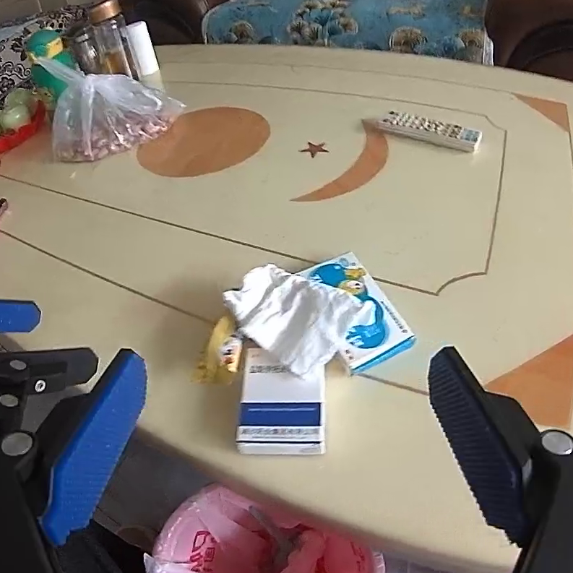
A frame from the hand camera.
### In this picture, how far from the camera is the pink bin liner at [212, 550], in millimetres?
Somewhere near 499 millimetres.

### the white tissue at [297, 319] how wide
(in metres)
That'd be about 0.066 metres.

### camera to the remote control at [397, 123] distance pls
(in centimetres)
I'd estimate 57.6 centimetres.

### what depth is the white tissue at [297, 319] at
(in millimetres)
It's about 332 millimetres away.

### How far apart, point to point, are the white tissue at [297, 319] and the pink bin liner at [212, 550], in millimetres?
Approximately 422 millimetres.

